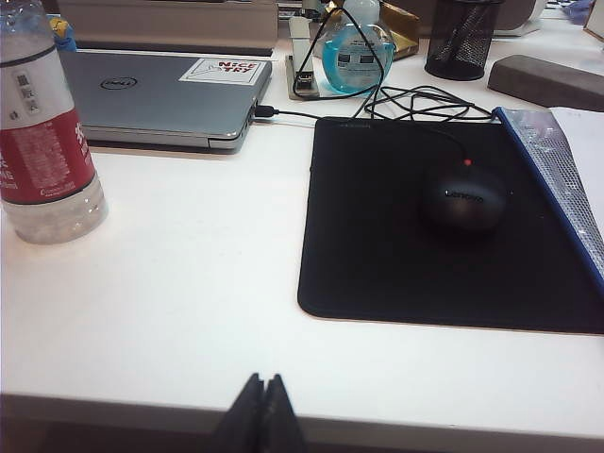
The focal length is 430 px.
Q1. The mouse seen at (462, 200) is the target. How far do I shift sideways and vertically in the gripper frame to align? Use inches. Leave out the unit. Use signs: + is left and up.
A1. -4.5, -2.4

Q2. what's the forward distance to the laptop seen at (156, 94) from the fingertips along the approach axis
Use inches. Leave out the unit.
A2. 16.2

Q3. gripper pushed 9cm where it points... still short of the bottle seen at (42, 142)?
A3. Yes.

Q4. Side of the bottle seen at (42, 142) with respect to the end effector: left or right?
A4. left

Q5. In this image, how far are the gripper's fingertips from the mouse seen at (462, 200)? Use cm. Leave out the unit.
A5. 24.5

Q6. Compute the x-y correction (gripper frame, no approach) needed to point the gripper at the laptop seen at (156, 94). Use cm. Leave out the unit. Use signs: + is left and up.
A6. +16.6, -4.3

